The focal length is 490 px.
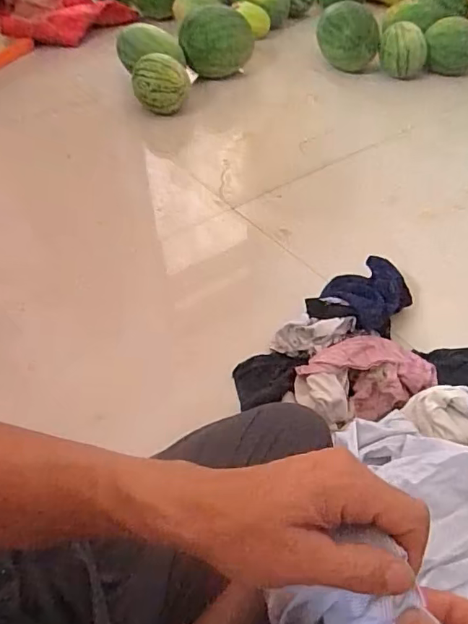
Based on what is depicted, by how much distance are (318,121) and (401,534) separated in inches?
49.61

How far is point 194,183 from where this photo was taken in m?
1.20

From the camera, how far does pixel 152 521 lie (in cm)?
27.1

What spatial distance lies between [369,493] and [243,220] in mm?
865

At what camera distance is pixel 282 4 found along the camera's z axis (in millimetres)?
1775

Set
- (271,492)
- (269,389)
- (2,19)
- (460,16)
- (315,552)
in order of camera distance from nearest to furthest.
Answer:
(315,552) → (271,492) → (269,389) → (460,16) → (2,19)

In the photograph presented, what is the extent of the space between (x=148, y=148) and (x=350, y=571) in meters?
1.31

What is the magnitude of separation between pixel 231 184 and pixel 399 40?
74.9 cm

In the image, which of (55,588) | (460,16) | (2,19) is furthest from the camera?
(2,19)

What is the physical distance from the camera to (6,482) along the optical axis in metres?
0.31

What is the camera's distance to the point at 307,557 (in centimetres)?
23.2

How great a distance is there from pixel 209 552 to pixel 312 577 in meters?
0.06

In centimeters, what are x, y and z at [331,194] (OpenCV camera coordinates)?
(23.8, -27.8, 115.1)

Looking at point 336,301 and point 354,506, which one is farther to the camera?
point 336,301

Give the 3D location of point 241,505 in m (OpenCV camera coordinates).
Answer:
(0.006, 0.101, 0.260)

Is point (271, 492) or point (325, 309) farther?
point (325, 309)

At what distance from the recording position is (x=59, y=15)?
160.5 centimetres

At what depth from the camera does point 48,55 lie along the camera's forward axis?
1.61 meters

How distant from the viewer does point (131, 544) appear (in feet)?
1.60

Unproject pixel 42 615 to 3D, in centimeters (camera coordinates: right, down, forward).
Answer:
(-14.9, 24.5, 42.7)

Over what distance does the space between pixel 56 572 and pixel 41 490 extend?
0.19m

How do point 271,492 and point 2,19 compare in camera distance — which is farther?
point 2,19

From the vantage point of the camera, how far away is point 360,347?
728 millimetres
